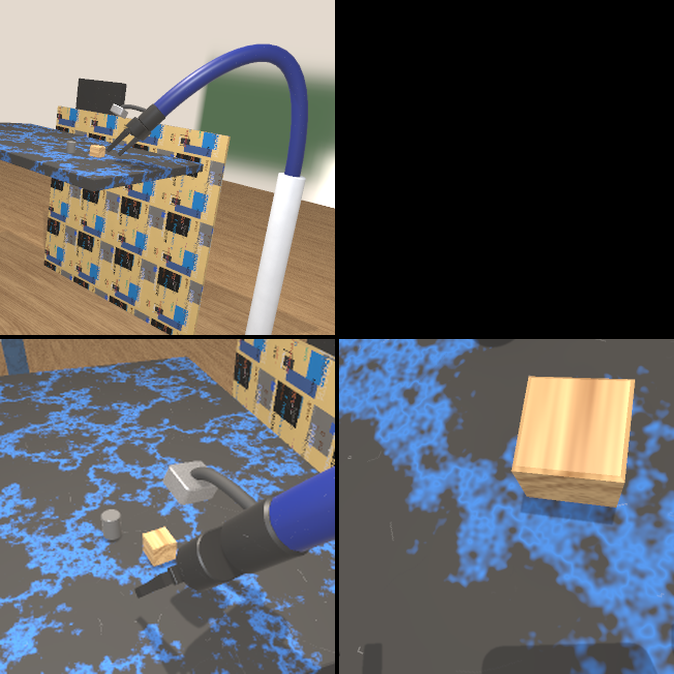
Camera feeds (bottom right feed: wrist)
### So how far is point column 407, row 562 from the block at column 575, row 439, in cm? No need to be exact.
8 cm.

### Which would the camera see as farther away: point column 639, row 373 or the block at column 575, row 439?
Point column 639, row 373.

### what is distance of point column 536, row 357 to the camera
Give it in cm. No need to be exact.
16 cm.

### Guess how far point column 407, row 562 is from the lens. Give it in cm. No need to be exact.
15 cm.

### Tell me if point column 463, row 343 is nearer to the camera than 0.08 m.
No.

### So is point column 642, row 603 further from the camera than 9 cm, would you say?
Yes.

